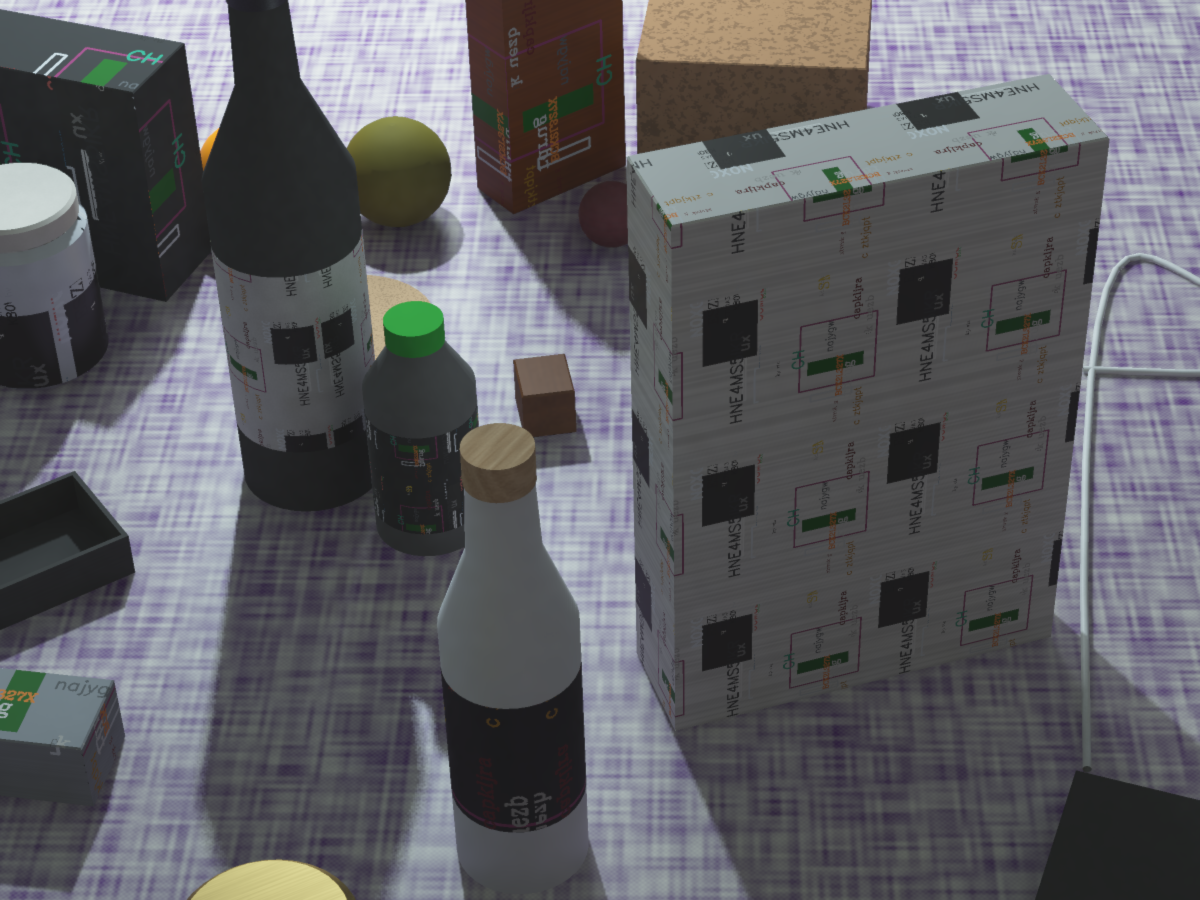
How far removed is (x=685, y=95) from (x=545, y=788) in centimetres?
57.8

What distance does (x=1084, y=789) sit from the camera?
113.1 cm

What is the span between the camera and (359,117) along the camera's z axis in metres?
1.648

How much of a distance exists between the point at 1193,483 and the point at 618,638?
324 mm

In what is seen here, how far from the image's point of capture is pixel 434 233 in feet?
5.052

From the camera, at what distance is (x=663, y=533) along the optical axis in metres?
1.143

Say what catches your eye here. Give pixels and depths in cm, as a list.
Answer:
- box (747, 66): 151.6 cm
- block (545, 395): 136.4 cm

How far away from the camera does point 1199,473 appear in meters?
1.344

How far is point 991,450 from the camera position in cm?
115.7

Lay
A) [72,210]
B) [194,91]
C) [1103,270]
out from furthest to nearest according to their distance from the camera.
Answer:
1. [194,91]
2. [1103,270]
3. [72,210]

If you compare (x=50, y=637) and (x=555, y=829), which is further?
(x=50, y=637)

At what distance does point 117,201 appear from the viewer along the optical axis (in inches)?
57.27

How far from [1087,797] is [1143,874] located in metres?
0.049

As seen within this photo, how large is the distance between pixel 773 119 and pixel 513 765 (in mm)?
587

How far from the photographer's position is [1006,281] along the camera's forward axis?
109.8 cm

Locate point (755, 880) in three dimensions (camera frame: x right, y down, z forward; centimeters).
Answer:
(6.9, 19.2, 112.9)

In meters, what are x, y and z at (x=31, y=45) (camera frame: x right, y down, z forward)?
(-0.324, -0.231, 1.445)

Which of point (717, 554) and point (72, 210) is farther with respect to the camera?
point (72, 210)
